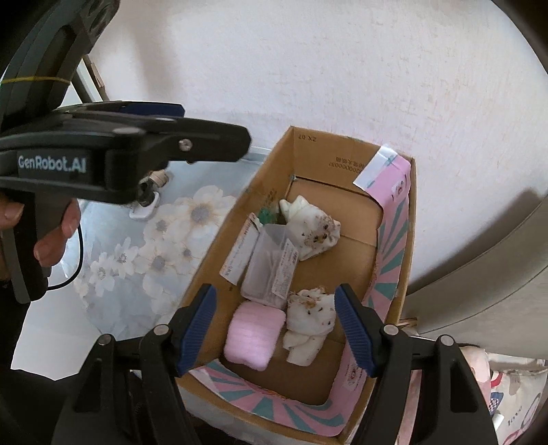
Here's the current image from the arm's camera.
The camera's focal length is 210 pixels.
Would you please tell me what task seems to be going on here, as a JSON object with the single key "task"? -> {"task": "picking items out of a box or placing items into it"}
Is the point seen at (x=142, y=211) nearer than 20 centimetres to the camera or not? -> No
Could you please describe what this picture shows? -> A black gripper is held over an open box containing a few small items, including crumpled white things, a pink object and a clear container, with a pale patterned surface around it.
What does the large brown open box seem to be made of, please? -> Cardboard
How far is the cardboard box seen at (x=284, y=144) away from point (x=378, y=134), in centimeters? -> 13 centimetres
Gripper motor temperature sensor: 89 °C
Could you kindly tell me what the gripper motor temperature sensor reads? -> The gripper motor temperature sensor reads 89 °C.
